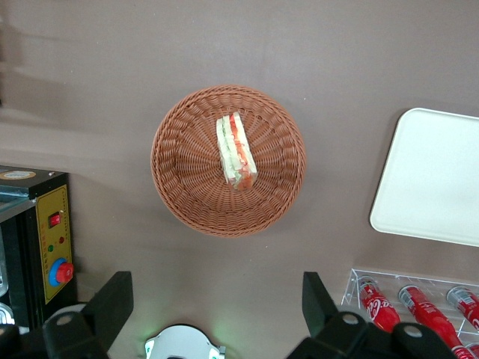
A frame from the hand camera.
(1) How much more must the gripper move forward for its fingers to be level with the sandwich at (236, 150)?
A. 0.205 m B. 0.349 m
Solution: B
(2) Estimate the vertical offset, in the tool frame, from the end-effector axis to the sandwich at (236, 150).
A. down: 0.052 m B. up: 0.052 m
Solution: B
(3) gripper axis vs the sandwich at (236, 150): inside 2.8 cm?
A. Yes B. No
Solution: B
